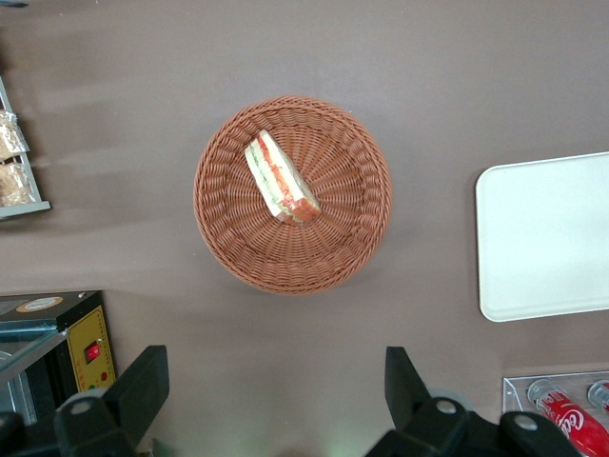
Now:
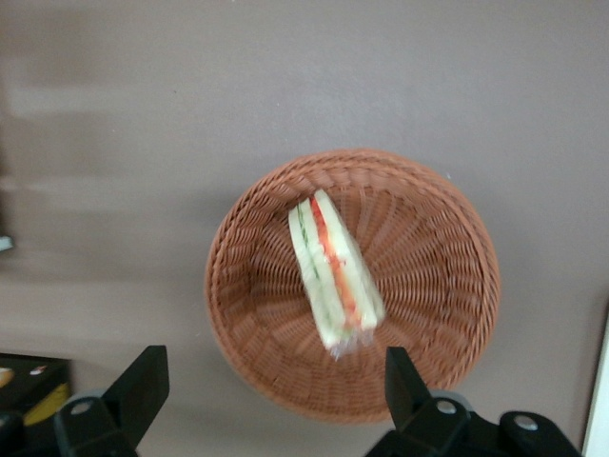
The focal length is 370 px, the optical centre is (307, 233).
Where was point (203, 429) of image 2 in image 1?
[208, 328]
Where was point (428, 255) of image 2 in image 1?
[345, 167]
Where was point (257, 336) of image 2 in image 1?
[237, 243]
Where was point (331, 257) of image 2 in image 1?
[272, 166]
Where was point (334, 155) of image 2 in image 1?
[266, 102]
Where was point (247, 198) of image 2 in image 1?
[214, 140]
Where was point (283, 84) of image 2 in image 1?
[229, 64]
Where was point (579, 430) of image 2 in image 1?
[473, 281]
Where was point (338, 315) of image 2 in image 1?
[279, 196]
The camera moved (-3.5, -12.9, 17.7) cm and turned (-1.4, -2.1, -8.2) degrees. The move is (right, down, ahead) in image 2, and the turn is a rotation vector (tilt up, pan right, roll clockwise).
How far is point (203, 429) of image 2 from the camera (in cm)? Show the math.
Same point in image 1: (208, 328)
Lens distortion: small
Without the rotation = (208, 328) rotated by (1.4, 2.1, 8.2) degrees = (211, 304)
Shift in y = 304 - 429 = -125 px
Pixels from centre = 304 - 233 = 71 px
Depth = (focal length * move down - pixels from centre * move ahead) / shift = (370 * (-12.9) - 71 * 17.7) / (-125) = (-4773 - 1256.7) / (-125) = -6029.7 / (-125) = 48.2 cm
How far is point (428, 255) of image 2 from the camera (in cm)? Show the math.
Same point in image 1: (345, 167)
Lens distortion: small
Without the rotation = (345, 167) rotated by (1.4, 2.1, 8.2) degrees = (369, 164)
Shift in y = 164 - 255 = -91 px
Pixels from centre = 164 - 233 = -69 px
Depth = (focal length * move down - pixels from centre * move ahead) / shift = (370 * (-12.9) - (-69) * 17.7) / (-91) = (-4773 - (-1221.3)) / (-91) = -3551.7 / (-91) = 39.0 cm
